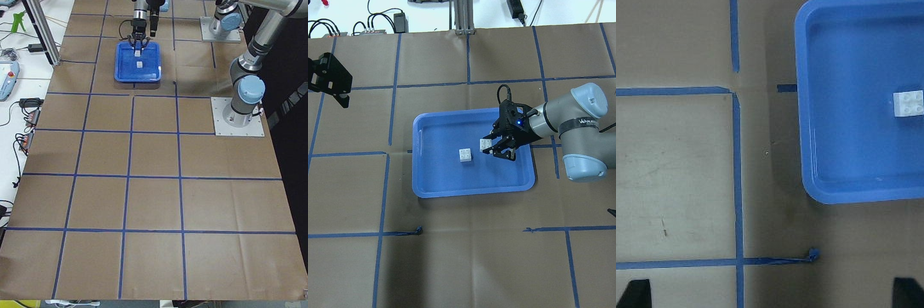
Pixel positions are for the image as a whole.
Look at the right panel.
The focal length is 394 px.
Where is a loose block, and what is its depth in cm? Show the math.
Location: (909, 103)
Edges: (894, 105), (923, 102)
Apparent span = √((923 − 894)² + (105 − 102)²) = 29 px
Real span ≈ 3.8 cm
Distance = focal length × real span ÷ apparent span = 394 × 3.8 ÷ 29 = 51.6 cm
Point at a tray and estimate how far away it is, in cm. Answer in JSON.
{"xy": [894, 165], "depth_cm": 54.4}
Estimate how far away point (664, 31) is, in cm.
52.2
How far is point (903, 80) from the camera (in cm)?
53.3
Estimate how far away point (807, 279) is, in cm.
55.6
